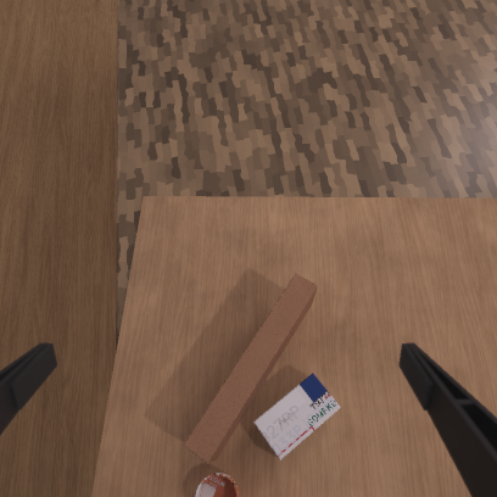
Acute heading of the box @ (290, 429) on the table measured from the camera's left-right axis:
37°
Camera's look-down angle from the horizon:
63°
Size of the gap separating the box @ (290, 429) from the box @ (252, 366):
0.011m
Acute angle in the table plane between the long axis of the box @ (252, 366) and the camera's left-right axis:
56°
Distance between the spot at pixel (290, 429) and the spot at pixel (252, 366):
0.063m
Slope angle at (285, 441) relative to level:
0°
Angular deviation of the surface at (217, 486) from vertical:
90°
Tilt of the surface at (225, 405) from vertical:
90°
